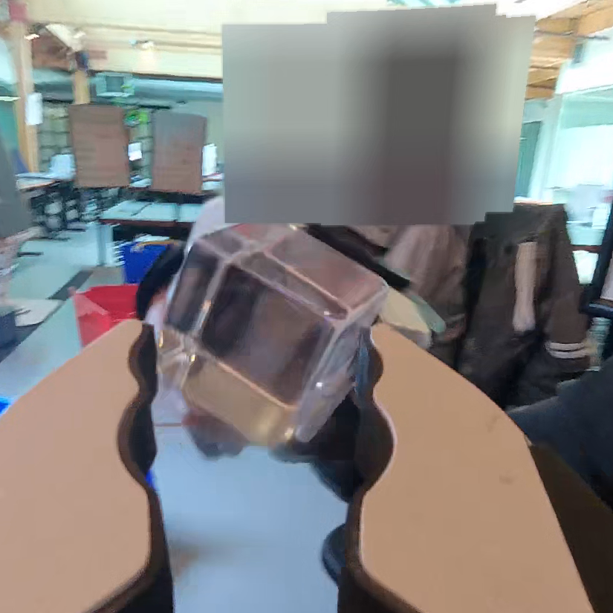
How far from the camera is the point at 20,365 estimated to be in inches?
34.75

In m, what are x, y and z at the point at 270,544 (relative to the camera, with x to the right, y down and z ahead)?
(-0.033, 0.212, 0.497)

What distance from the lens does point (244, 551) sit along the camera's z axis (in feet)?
1.585

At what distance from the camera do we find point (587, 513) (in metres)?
0.081

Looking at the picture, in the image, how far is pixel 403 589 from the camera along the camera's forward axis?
0.068 metres

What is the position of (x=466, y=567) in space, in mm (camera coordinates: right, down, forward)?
(19, 33, 71)

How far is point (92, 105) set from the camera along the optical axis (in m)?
2.453

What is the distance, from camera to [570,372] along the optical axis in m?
1.131

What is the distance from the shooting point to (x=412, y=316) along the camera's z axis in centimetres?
20.4

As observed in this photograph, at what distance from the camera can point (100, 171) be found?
249.5 cm

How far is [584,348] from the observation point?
1114 mm
